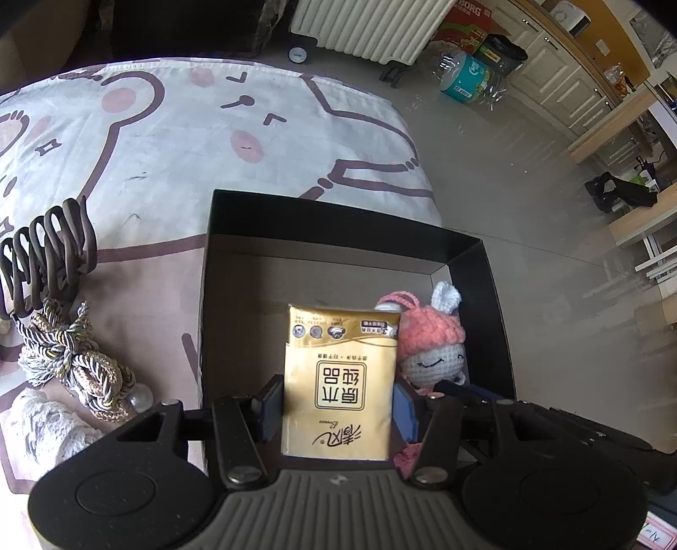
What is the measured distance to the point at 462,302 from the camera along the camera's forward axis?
0.802 ft

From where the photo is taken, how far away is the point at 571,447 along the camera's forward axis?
0.191 feet

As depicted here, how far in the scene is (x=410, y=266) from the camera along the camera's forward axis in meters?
0.261

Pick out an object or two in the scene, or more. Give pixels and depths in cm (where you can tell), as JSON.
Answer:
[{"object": "bear-print cloth", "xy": [169, 127], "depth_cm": 23.7}, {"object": "dark coiled hair clip", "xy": [47, 254]}, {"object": "black open box", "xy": [339, 212], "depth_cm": 18.9}, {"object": "gold tissue pack", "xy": [341, 377], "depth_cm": 13.7}, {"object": "braided gold rope", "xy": [72, 360]}]

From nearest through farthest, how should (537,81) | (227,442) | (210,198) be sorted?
(227,442) → (210,198) → (537,81)

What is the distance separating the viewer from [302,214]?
0.608 feet

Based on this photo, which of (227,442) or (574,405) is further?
(574,405)

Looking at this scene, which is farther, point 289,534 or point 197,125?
point 197,125

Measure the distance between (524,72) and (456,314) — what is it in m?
1.610

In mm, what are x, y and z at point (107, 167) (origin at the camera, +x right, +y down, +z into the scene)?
(-202, -125, 203)

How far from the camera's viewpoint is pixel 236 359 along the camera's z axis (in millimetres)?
196

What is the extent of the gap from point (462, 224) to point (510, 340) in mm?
255

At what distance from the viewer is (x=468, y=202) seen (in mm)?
634

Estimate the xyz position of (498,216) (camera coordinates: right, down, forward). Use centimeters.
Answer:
(38.6, -22.3, 66.6)

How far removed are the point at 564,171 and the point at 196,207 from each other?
1520mm

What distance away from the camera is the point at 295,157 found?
275 millimetres

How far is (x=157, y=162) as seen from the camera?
0.728 ft

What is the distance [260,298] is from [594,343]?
3.146 ft
